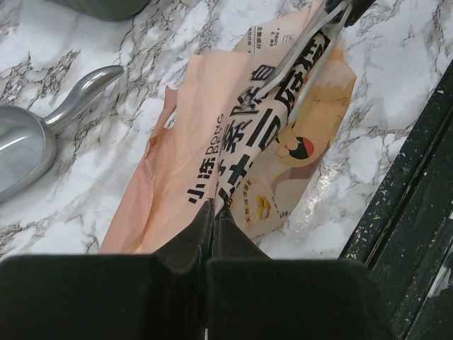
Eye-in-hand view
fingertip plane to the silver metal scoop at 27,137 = 0.143 m
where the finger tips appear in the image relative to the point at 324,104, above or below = below
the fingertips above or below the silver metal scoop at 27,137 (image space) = below
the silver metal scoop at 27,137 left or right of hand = left
